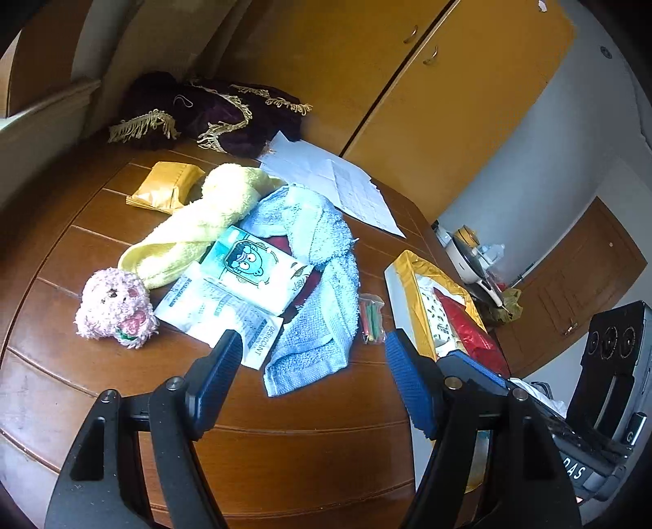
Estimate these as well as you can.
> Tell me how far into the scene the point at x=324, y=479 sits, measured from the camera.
~0.13 metres
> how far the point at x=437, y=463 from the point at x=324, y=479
~0.14 metres
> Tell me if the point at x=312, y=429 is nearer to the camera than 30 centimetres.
Yes
